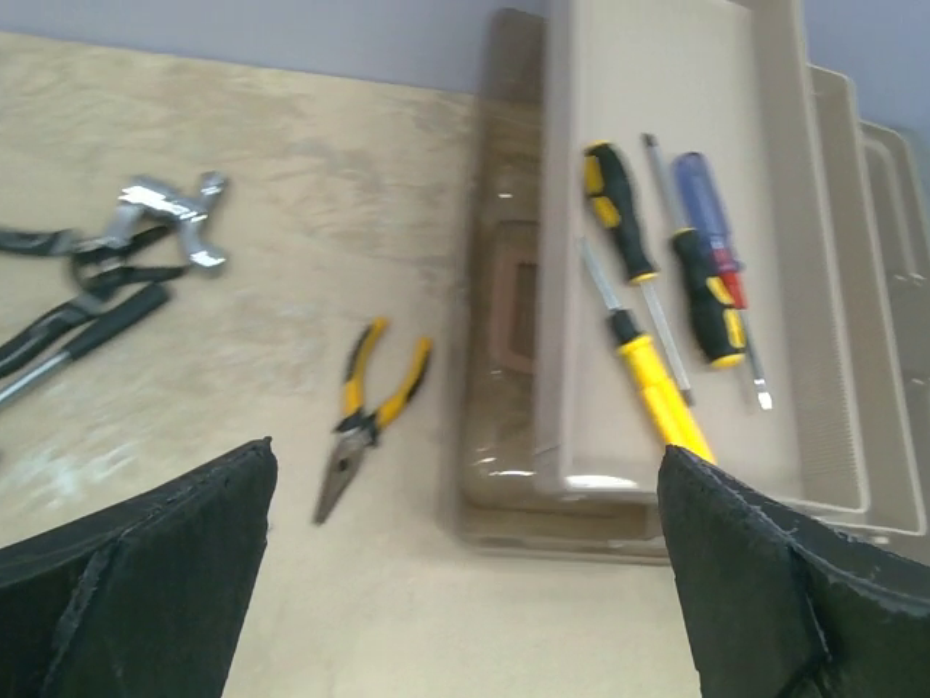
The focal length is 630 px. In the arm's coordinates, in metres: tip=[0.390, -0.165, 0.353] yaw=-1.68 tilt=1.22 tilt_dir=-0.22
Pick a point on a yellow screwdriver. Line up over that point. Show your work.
Yellow screwdriver: at (677, 428)
Going straight down, the gripper lands at: (346, 547)
Error right in the picture ≈ 0.147 m
Error up in the picture ≈ 0.050 m
Picture right, in the arm's axes = (cos(yaw), sin(yaw)) = (cos(-1.68), sin(-1.68)) = (-0.109, -0.994)
Picture up, in the arm's axes = (-sin(yaw), cos(yaw)) = (0.994, -0.109)
Move = error right * picture right + error up * picture up = 0.147 * (-0.109, -0.994) + 0.050 * (0.994, -0.109) = (0.034, -0.152) m
Goal = tip + move = (0.390, -0.165) + (0.034, -0.152) = (0.424, -0.317) m
Length of the move = sqrt(0.034^2 + (-0.152)^2) = 0.156 m
Lined up to begin with (within 0.02 m)? 0.156 >= 0.02, so no
